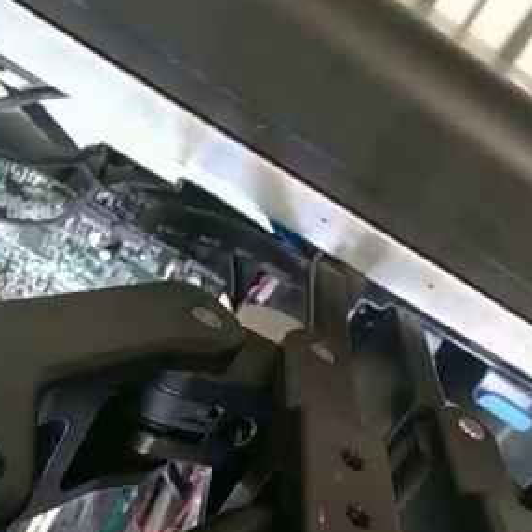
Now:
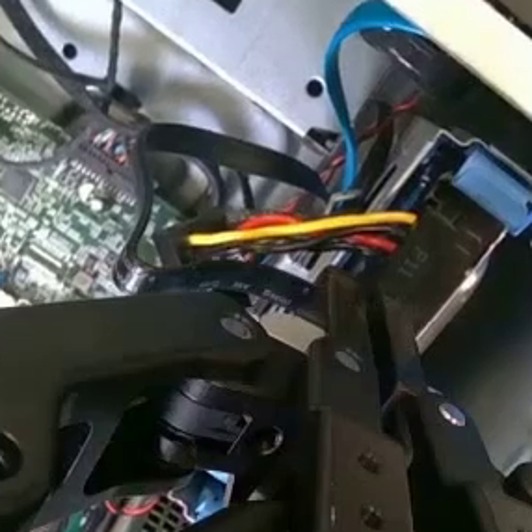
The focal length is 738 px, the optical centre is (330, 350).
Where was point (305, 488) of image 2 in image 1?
on the gripper
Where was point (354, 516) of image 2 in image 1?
on the gripper
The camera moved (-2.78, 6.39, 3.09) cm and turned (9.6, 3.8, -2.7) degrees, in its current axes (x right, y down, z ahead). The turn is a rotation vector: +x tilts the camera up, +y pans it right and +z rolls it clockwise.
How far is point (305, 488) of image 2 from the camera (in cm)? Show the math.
Same point in image 1: it moves with the camera, so can't triangulate
Depth by eye ≈ 8.8 cm
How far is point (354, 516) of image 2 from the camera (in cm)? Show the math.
Same point in image 1: it moves with the camera, so can't triangulate
Depth by eye ≈ 8.2 cm
